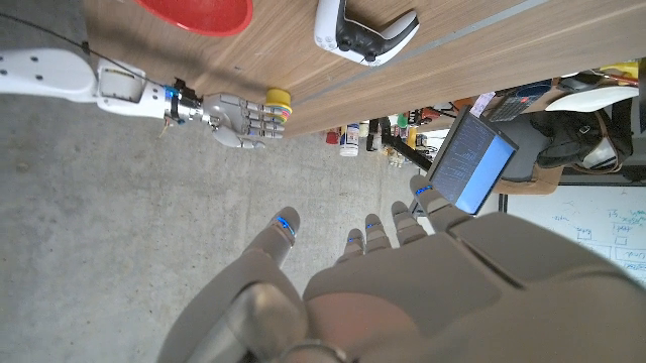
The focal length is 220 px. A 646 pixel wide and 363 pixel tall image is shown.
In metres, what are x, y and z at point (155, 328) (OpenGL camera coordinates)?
(-0.649, -0.482, -0.863)

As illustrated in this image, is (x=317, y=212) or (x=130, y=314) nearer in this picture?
(x=130, y=314)

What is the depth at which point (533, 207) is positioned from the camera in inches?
63.53

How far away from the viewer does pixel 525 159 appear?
58.70 inches

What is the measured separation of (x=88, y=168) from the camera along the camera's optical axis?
73.5 centimetres

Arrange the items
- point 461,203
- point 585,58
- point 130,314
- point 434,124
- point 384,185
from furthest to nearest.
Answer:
point 384,185 > point 434,124 > point 461,203 > point 130,314 > point 585,58

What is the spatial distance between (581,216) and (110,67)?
2324mm

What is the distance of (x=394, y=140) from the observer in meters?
1.082

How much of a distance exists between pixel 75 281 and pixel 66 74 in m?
0.679

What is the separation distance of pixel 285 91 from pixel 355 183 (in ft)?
3.650

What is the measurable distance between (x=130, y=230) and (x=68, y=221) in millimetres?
155

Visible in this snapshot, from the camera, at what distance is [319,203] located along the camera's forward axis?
1.431 meters

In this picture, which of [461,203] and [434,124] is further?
[434,124]

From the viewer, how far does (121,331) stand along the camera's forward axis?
797mm

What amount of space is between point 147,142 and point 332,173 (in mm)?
982

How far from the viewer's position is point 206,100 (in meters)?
0.516

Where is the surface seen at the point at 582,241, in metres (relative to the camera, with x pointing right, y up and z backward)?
(1.658, -0.289, -1.433)

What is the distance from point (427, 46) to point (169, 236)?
1.022m

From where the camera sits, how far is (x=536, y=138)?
1392 millimetres

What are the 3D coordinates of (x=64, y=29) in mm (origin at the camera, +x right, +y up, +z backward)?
(-809, 466, -697)

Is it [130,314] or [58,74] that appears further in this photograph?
[130,314]

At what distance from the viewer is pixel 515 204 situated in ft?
5.535

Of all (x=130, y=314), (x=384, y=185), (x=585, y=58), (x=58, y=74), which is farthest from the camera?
(x=384, y=185)
